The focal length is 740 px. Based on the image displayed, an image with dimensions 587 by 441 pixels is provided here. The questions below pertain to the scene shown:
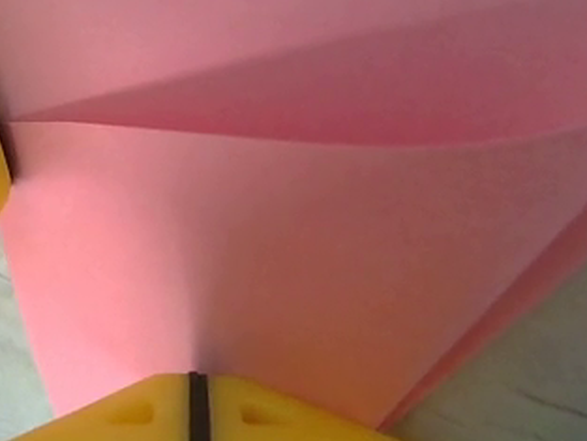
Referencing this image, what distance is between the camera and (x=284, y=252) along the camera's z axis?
0.08 metres

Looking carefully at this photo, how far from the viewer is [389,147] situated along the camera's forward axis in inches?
2.67

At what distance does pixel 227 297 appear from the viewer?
87 mm

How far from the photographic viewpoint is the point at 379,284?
0.246 ft

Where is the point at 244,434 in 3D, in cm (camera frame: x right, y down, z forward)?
(-0.5, 2.1, 7.6)

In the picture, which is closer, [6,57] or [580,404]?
[580,404]

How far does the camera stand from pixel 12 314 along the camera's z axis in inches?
4.59

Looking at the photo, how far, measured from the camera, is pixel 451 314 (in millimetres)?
72

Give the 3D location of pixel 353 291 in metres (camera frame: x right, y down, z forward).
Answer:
(0.006, 0.007, 0.077)

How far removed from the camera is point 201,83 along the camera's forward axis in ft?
0.25

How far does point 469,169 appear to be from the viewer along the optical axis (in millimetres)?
65

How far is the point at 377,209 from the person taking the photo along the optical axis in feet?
0.23

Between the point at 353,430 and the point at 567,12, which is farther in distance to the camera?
the point at 353,430

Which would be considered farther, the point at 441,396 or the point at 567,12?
the point at 441,396

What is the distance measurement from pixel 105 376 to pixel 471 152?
6.8 centimetres

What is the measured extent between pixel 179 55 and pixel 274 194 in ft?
0.06

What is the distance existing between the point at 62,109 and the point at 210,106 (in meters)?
0.02

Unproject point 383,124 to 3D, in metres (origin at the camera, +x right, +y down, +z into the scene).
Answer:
(0.008, -0.009, 0.067)

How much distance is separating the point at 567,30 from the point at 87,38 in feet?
0.17
